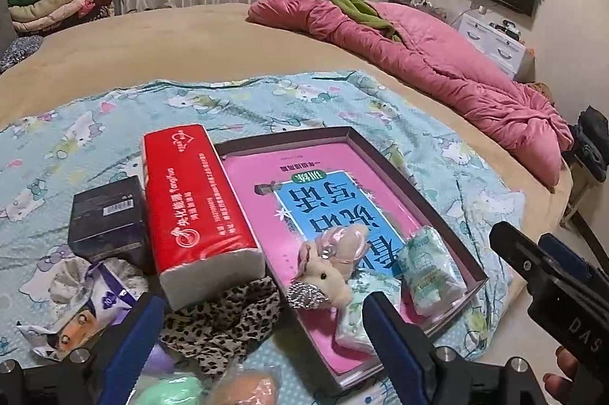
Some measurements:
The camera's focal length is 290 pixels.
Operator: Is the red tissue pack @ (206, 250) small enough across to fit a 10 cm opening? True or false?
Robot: true
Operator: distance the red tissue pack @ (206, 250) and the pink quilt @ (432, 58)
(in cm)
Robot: 92.6 cm
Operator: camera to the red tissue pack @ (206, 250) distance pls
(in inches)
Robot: 7.3 in
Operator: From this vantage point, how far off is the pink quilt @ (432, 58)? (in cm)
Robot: 69.2 cm
